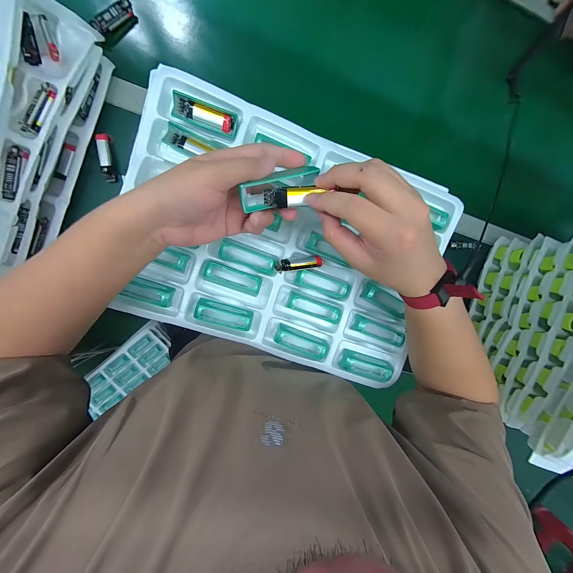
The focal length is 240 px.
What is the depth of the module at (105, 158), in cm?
37.7
